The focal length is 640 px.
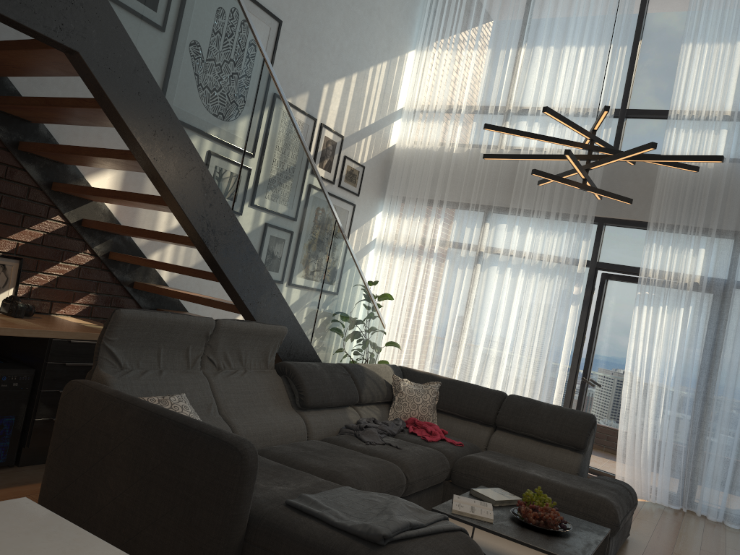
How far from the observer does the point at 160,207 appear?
359 cm

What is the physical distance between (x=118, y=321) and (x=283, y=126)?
1.64 m

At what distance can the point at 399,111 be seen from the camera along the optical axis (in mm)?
7382

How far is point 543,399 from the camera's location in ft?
20.1

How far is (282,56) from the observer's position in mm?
5520

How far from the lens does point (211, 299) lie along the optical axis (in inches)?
164

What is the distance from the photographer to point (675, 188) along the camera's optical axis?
579 centimetres

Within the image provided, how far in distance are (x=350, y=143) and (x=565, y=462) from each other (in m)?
3.82

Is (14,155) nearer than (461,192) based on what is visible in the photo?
Yes

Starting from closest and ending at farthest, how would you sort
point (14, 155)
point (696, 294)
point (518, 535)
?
point (518, 535) → point (14, 155) → point (696, 294)

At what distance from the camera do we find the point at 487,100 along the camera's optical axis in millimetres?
6903

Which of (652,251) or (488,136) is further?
(488,136)

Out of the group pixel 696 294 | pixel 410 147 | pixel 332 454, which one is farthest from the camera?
pixel 410 147

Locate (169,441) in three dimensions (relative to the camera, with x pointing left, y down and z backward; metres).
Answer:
(0.76, 0.62, -2.42)

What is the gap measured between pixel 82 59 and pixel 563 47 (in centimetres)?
520

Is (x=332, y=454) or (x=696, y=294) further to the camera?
(x=696, y=294)

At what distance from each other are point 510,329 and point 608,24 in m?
3.17

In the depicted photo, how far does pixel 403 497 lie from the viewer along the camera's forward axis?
3.53m

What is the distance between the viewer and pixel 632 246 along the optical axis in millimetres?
6200

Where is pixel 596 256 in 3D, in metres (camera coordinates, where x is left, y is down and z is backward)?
(-2.22, -0.21, -6.28)

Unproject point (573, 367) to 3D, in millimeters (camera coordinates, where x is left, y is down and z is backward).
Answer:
(-1984, 878, -6251)

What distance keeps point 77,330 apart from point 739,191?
5298mm

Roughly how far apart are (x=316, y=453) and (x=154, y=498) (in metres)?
1.06
